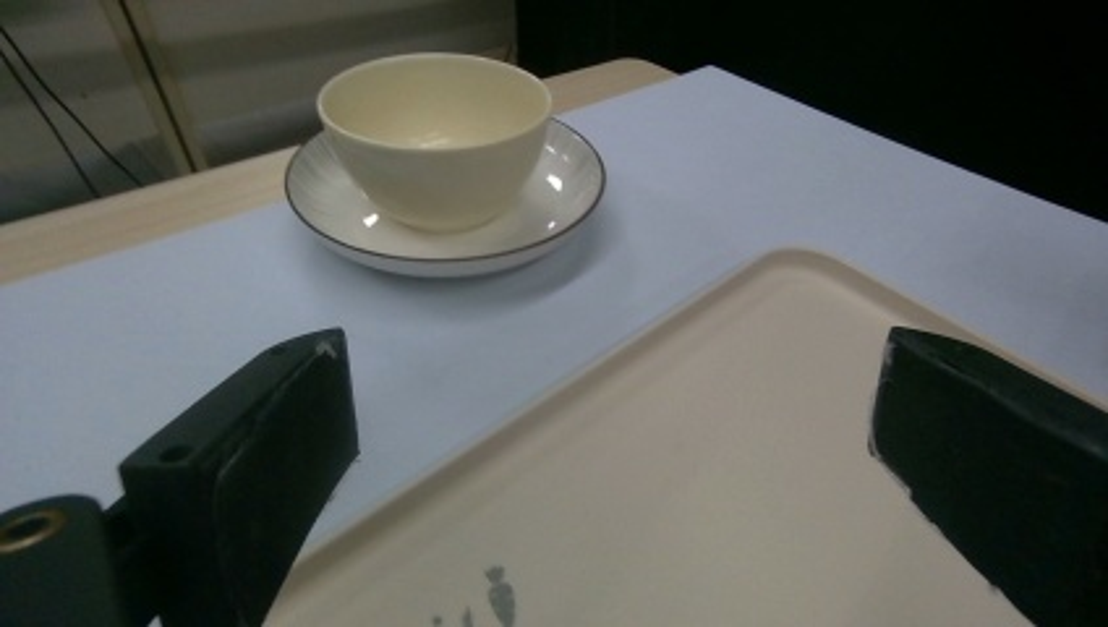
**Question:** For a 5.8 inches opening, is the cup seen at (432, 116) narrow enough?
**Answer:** Yes.

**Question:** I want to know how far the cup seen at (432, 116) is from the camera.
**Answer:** 35.4 centimetres.

